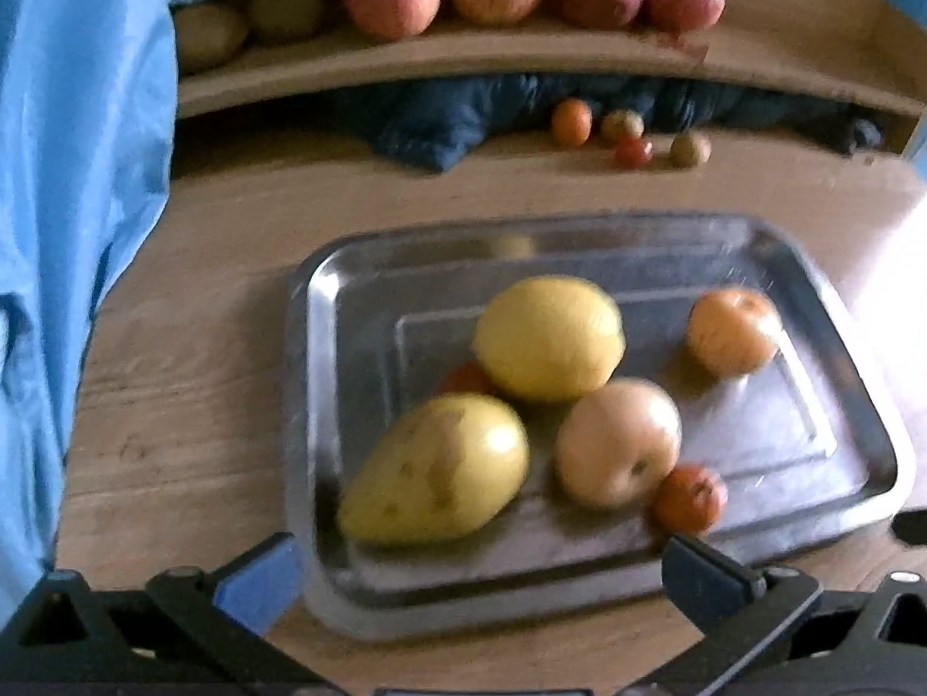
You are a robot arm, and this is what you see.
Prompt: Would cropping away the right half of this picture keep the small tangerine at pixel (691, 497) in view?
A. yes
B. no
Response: B

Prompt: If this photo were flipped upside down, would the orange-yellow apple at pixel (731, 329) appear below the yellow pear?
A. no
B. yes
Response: B

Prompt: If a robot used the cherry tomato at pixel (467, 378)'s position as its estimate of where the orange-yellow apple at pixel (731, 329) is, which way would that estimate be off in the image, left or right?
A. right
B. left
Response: B

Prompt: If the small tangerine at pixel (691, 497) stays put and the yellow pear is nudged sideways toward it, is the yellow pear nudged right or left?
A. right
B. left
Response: A

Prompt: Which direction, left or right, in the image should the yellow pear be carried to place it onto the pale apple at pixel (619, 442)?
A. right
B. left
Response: A

